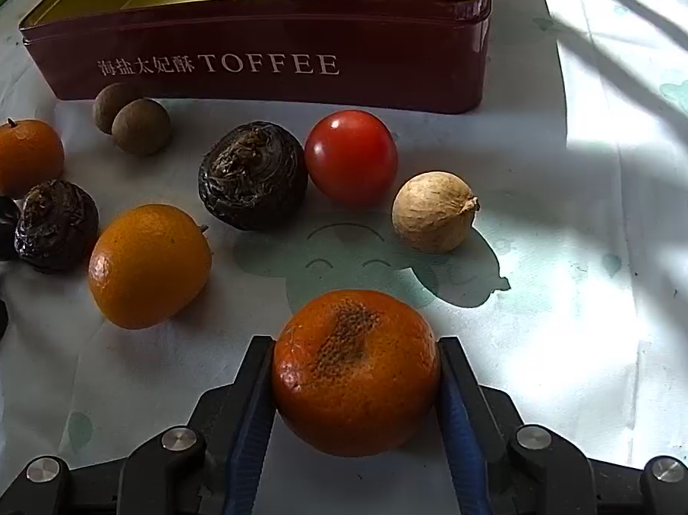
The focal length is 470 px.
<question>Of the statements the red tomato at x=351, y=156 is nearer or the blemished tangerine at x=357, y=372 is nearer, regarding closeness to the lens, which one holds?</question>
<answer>The blemished tangerine is nearer.</answer>
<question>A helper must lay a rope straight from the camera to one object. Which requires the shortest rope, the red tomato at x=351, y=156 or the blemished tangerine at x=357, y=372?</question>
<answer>The blemished tangerine.</answer>
